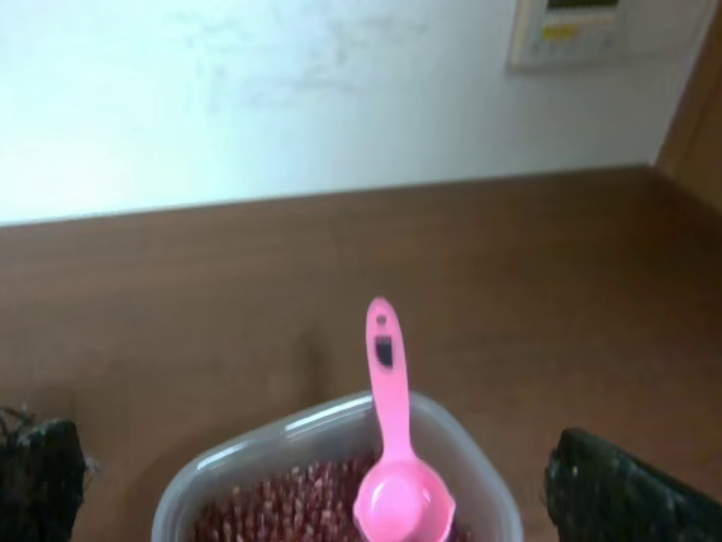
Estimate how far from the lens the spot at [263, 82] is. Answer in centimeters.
51.3
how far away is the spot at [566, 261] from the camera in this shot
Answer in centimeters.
50.5
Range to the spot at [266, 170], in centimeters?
57.6
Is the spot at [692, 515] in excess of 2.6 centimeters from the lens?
yes
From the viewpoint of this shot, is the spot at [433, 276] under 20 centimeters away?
no
